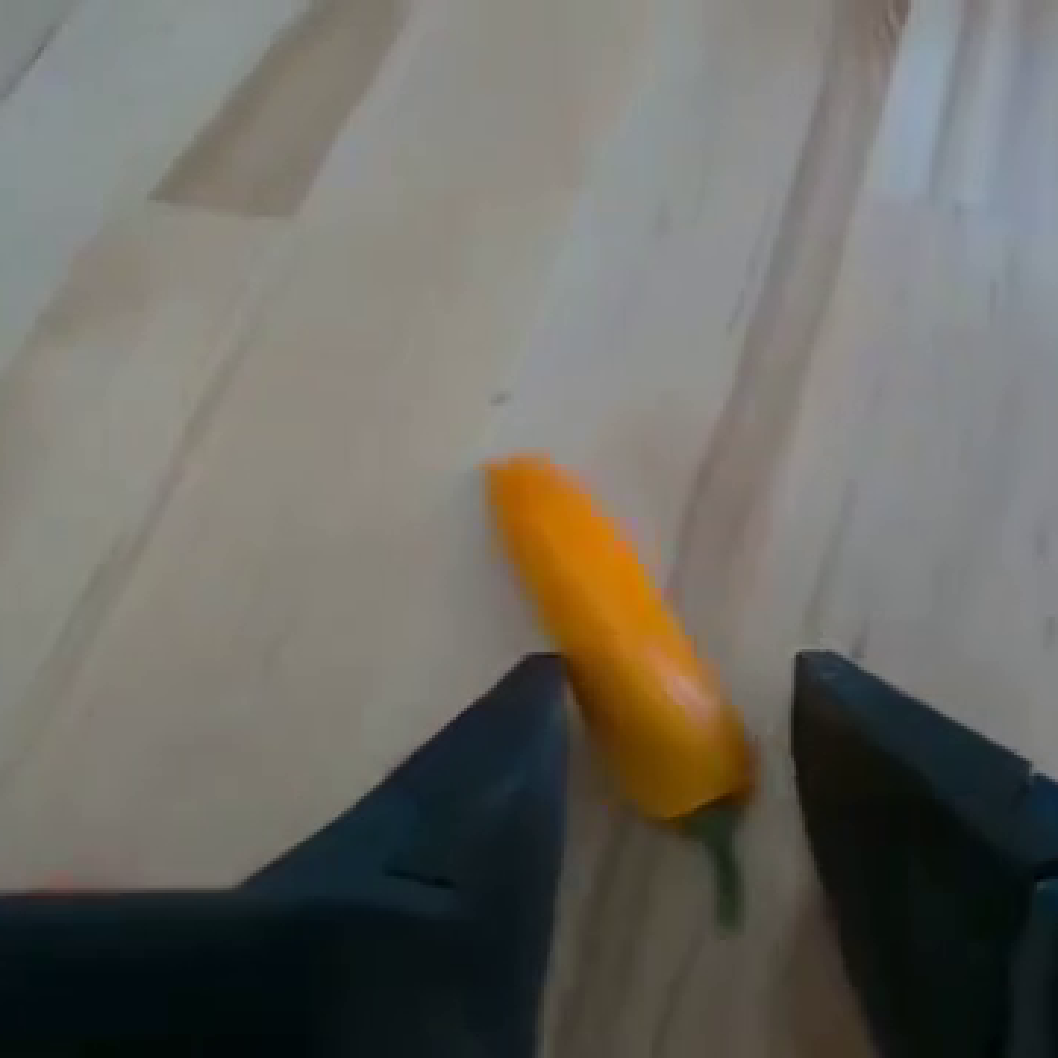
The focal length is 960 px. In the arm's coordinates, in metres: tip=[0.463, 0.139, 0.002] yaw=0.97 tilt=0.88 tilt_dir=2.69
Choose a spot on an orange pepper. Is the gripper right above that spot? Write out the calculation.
Orange pepper: pixel (665, 730)
Going straight down, the gripper lands at: (701, 694)
Error right in the image ≈ -0.004 m
Error up in the image ≈ -0.004 m
Image right, in the arm's axes = (cos(yaw), sin(yaw)) = (cos(0.97), sin(0.97)) = (0.565, 0.825)
Image up, in the arm's axes = (-sin(yaw), cos(yaw)) = (-0.825, 0.565)
Move = error right · image right + error up · image up = -0.004 · (0.565, 0.825) + (-0.004) · (-0.825, 0.565) = (0.001, -0.006) m
Goal = tip + move = (0.463, 0.139) + (0.001, -0.006) = (0.464, 0.133) m
Distance to move = √(0.001² + (-0.006)²) = 0.006 m
Lined up (within 0.02 m)? 0.006 < 0.02, so yes
